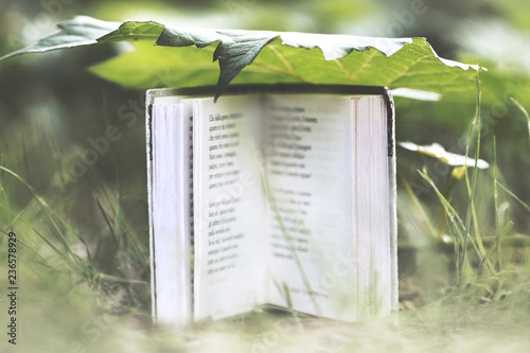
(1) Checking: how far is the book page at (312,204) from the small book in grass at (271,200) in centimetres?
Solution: 3.4cm
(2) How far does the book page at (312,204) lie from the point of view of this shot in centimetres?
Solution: 64.7cm
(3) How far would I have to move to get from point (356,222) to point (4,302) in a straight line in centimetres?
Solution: 25.0cm
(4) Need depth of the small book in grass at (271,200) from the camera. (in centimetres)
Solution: 66.3cm
